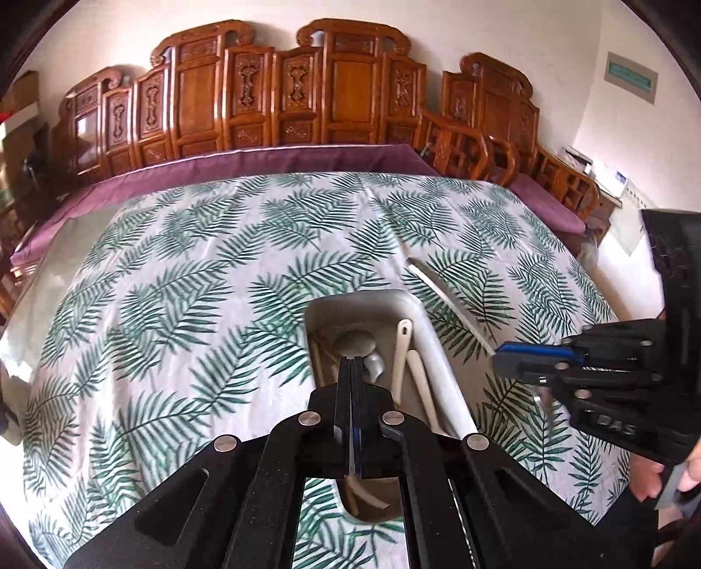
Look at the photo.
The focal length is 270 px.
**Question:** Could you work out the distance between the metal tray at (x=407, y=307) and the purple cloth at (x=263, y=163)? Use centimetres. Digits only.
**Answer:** 86.3

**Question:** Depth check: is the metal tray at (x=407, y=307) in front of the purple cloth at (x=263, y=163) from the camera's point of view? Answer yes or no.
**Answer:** Yes.

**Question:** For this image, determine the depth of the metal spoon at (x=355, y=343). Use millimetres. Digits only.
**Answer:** 292

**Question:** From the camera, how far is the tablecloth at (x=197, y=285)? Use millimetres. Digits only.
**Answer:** 329

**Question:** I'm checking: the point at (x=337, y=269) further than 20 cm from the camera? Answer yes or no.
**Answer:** Yes.

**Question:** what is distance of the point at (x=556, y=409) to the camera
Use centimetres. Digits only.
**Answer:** 25.1

